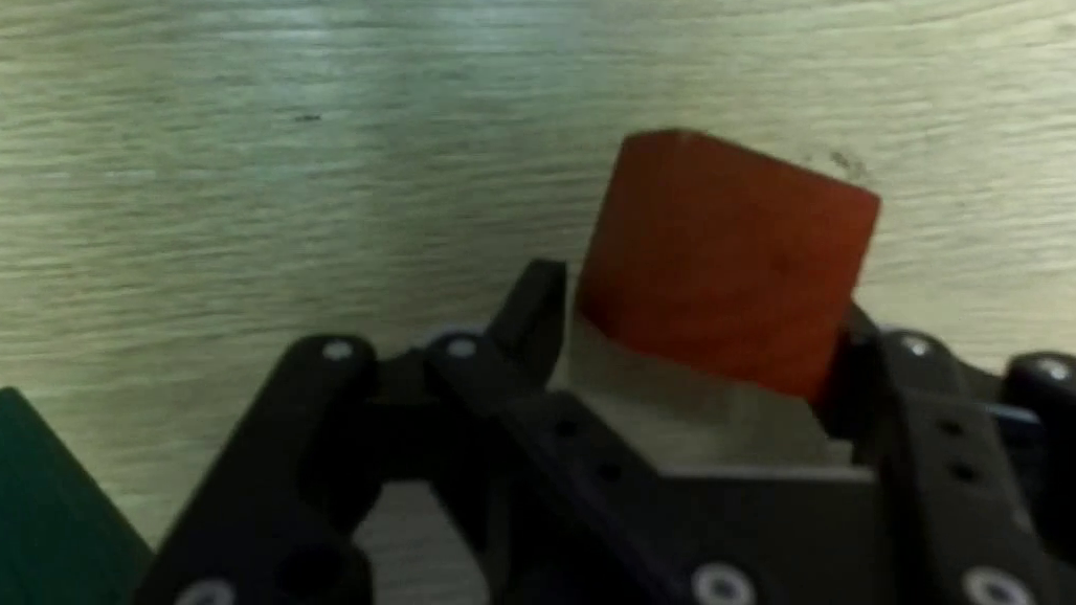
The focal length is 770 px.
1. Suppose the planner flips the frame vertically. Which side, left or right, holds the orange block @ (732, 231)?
Right
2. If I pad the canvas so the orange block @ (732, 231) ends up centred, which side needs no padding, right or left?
Left
